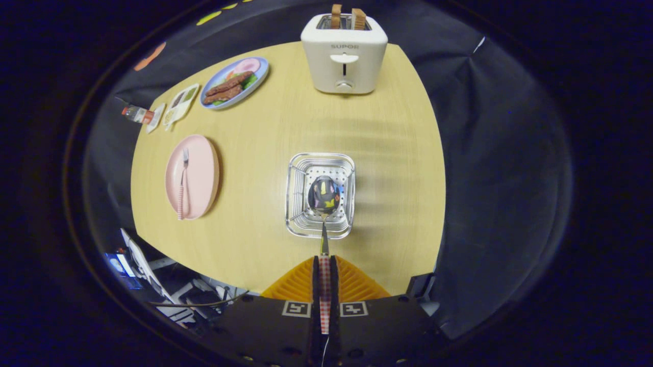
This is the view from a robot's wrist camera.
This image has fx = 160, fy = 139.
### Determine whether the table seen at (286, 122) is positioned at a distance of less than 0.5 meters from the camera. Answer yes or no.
Yes

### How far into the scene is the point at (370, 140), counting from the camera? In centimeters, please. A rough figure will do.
29 centimeters

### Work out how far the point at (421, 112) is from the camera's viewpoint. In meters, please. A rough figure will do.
0.29 meters

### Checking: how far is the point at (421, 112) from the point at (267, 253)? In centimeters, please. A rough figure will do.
47 centimeters

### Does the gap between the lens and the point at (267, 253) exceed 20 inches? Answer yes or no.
No

